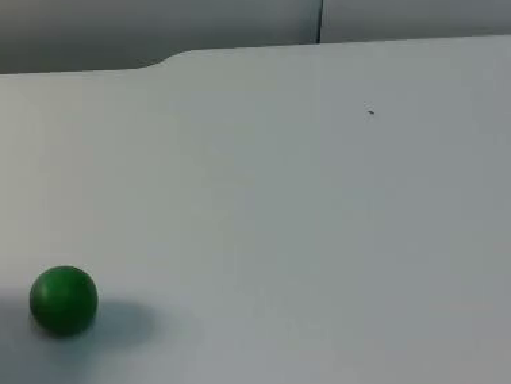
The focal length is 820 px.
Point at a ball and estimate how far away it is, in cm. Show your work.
Location: (62, 300)
Edges: (63, 267), (63, 338)
Span in the image = 338 − 267 = 71 px
Actual span ≈ 4.7 cm
Depth = focal length × actual span ÷ span in the image = 820 × 4.7 ÷ 71 = 54.3 cm
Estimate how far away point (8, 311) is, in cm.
56.2
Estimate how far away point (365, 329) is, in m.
0.526
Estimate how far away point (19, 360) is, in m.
0.530
